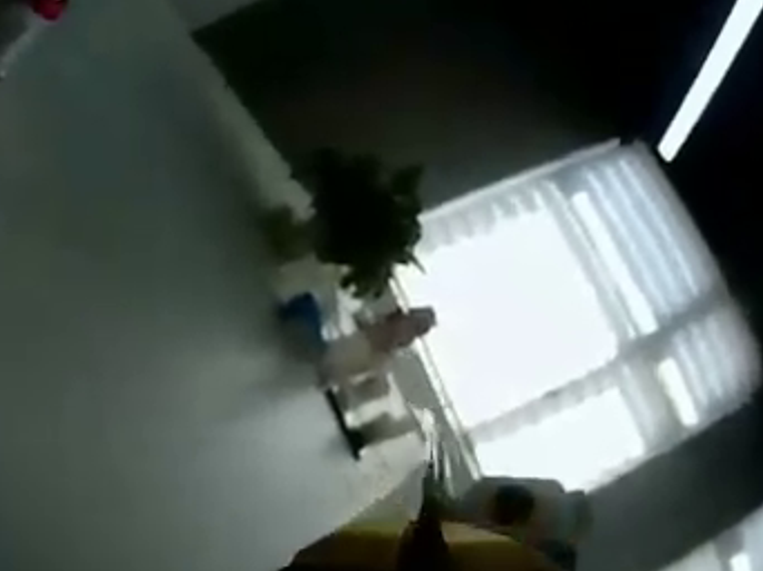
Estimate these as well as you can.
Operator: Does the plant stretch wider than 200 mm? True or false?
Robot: true
